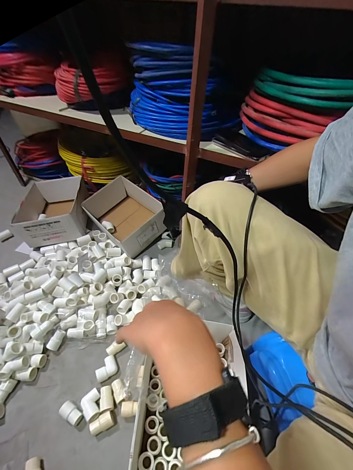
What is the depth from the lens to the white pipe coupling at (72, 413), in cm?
52.2
